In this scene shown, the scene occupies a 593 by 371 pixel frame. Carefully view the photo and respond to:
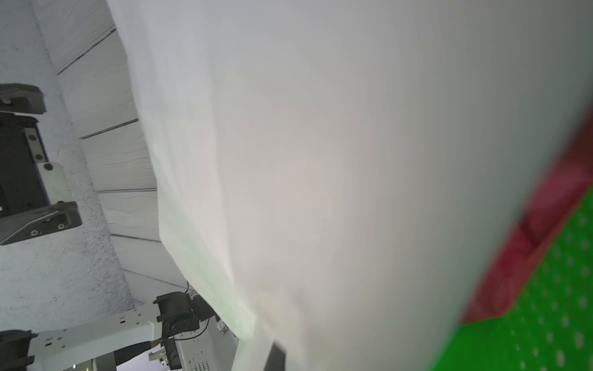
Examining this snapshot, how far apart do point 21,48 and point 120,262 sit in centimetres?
51.5

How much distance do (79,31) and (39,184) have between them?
43.0cm

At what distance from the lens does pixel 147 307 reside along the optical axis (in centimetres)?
48.7

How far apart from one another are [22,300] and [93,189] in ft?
0.95

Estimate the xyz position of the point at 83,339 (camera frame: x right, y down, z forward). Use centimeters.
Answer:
(-38.2, 25.6, 38.9)

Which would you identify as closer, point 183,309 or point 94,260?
point 183,309

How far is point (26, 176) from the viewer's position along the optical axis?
22.7 cm

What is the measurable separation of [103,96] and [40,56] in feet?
0.35

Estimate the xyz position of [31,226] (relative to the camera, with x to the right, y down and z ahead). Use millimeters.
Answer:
(-245, 35, 208)

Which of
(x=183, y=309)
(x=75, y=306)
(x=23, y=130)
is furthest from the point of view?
(x=75, y=306)

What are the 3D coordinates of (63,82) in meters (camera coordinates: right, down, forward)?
(-0.497, -0.203, 0.507)

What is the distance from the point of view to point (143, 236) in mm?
649

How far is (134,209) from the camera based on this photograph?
628 mm

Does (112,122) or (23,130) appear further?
(112,122)

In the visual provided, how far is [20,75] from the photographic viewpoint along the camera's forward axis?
465 mm

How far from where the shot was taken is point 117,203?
63.4 cm

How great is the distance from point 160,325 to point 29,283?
37.6cm

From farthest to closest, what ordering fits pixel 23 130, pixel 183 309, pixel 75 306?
pixel 75 306, pixel 183 309, pixel 23 130

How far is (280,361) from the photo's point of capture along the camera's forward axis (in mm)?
71

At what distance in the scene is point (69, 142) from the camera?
0.54 metres

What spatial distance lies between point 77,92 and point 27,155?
0.39 m

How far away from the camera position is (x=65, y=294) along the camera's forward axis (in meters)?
0.59
